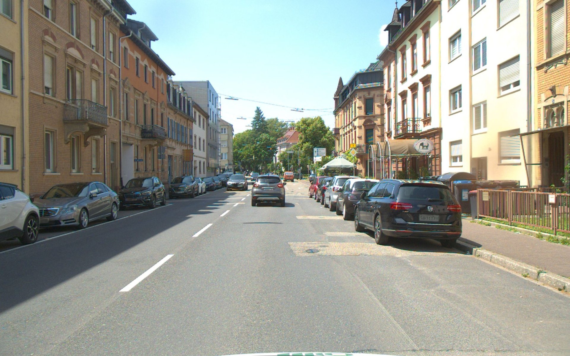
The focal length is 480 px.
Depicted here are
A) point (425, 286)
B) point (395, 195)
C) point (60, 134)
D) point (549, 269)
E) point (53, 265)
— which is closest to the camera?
point (425, 286)

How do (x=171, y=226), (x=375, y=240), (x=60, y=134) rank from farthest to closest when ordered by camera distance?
(x=60, y=134) → (x=171, y=226) → (x=375, y=240)

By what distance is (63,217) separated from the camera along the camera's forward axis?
14.6 meters

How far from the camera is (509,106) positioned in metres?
19.4

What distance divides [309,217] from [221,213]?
386cm

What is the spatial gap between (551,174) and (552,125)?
1.64m

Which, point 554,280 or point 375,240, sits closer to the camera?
point 554,280

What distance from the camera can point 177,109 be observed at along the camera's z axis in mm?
48458

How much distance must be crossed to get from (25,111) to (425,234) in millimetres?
16726

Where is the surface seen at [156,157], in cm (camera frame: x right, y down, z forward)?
(-1152, -143, 4143)

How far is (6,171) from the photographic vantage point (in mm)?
17927

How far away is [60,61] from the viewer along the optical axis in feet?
74.0

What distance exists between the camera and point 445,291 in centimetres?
659

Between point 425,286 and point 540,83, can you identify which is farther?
point 540,83

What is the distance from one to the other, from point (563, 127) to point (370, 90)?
134 ft

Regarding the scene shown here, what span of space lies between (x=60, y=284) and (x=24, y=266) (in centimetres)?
222

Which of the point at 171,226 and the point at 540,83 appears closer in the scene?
the point at 171,226

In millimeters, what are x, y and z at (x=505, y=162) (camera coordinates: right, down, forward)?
(9018, -493, 20075)

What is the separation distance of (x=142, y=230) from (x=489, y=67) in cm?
1623

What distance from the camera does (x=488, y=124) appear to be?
2144cm

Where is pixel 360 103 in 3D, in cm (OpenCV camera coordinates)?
(833, -801, 5598)

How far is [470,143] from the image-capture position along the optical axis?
77.4 ft

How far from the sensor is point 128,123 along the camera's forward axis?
3293 cm
